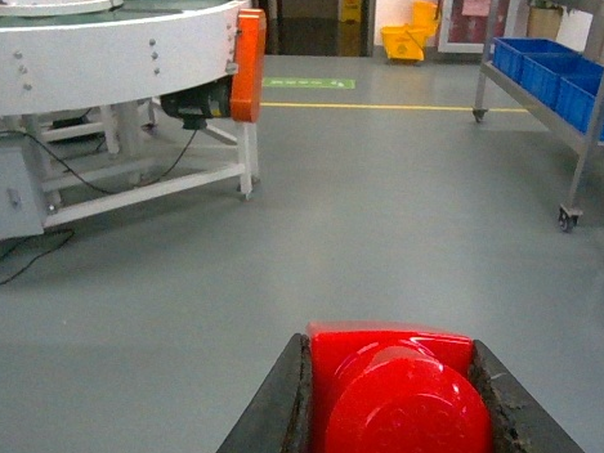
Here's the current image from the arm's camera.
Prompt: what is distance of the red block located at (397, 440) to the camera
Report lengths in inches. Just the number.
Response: 2.8

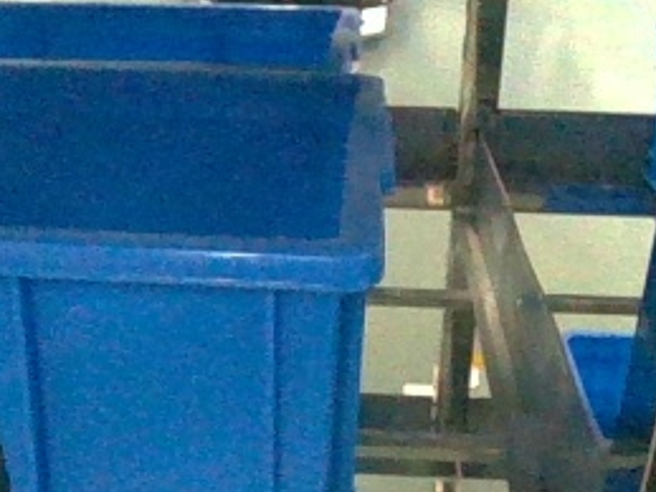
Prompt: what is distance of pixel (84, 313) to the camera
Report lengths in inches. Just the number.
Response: 15.8

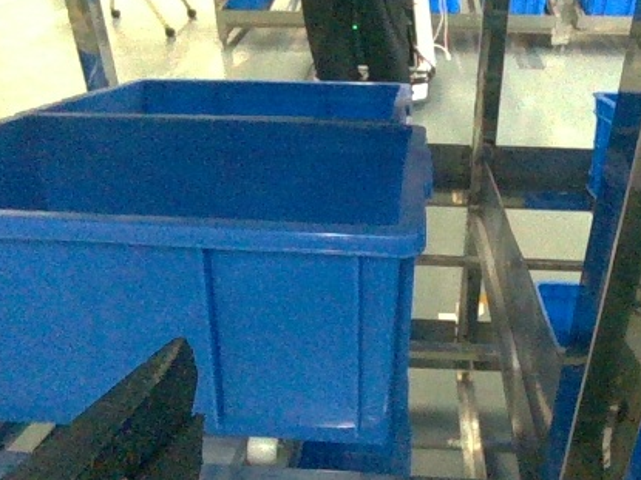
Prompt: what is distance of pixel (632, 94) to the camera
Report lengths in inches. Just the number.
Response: 9.5

